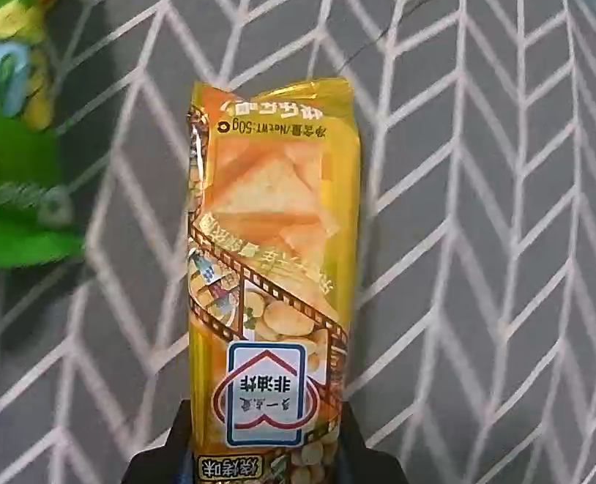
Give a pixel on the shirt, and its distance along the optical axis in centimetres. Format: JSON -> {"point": null, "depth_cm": null}
